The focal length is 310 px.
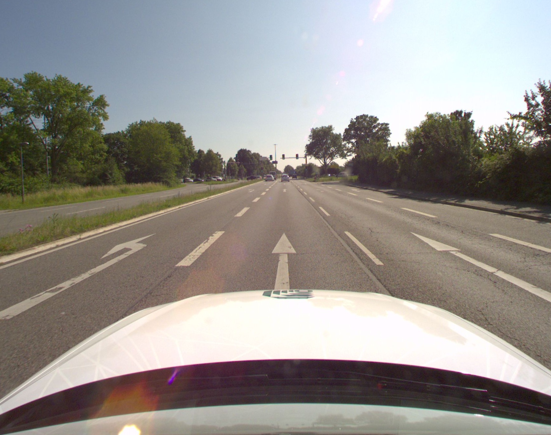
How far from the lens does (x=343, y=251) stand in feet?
20.4

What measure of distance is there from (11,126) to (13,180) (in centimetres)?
645

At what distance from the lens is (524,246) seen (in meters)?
6.42

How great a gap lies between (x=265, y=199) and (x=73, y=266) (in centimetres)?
1367

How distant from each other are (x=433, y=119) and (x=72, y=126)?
1843 inches

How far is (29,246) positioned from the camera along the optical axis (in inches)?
266

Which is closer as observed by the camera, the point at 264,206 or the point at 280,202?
the point at 264,206

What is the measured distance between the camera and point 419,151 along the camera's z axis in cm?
2299

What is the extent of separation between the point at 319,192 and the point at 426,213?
13962 millimetres

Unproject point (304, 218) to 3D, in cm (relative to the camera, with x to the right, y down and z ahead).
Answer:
(102, 1, 1061)

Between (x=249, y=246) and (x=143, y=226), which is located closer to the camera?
(x=249, y=246)

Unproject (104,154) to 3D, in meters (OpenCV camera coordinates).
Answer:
(-32.18, -11.85, 57.59)

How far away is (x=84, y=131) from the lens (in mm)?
47340

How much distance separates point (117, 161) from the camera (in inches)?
2633

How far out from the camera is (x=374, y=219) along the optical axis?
1017 centimetres

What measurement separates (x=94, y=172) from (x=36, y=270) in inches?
2458

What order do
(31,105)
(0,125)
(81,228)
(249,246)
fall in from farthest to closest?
(0,125) → (31,105) → (81,228) → (249,246)

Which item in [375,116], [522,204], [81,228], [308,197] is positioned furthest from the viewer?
[375,116]

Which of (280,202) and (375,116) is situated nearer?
(280,202)

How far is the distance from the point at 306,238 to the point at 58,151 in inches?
1993

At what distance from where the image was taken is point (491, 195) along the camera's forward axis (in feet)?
53.2

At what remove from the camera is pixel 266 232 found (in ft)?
27.3

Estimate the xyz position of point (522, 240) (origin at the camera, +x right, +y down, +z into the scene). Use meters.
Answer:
(5.60, 0.51, 6.90)
